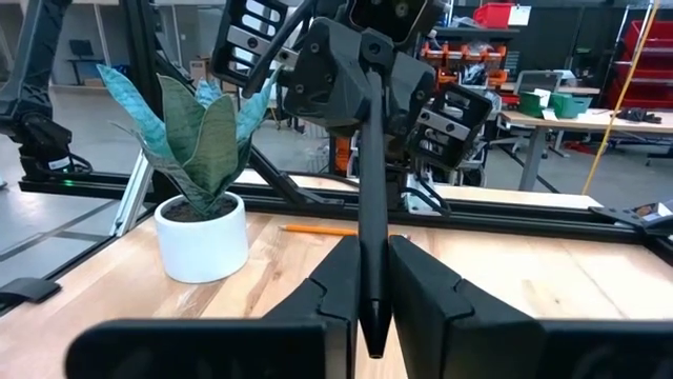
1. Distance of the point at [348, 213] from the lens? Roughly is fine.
21 inches from the camera.
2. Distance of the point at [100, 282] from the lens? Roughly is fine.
15 inches from the camera.
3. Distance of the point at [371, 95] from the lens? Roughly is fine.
6 inches from the camera.
